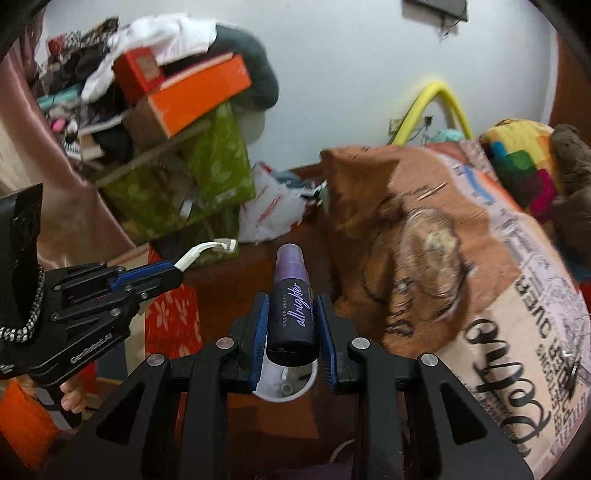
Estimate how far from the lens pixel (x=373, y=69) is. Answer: 29.8 in
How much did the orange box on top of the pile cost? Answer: The photo can't tell us what the orange box cost.
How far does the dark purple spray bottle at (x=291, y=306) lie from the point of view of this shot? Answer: 4.2 in
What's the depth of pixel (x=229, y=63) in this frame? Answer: 14.8 in
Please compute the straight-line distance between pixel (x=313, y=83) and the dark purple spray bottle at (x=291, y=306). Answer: 39.5 in
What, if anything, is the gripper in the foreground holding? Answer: It is holding a small dark bottle with a purple cap between its two jaws.
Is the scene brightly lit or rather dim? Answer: Rather dim, especially low down
